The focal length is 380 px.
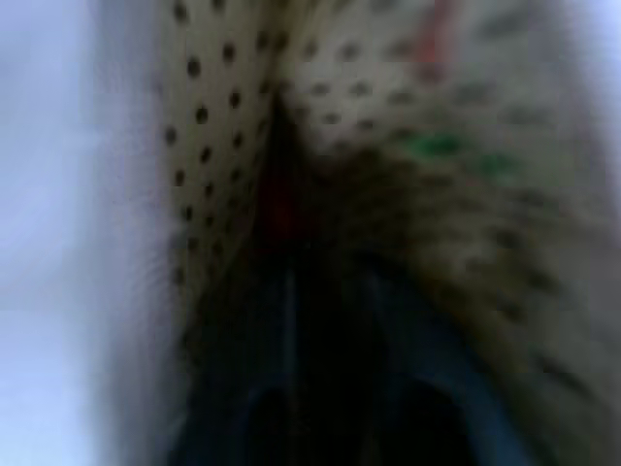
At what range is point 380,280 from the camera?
0.240 ft

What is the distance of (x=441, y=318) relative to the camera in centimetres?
6.5

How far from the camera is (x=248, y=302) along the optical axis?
6.9 cm

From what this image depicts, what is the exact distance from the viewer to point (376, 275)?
74mm

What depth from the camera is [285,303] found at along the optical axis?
0.069 m

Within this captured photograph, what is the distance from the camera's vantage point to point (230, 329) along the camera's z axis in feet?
0.211

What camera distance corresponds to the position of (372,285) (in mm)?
73
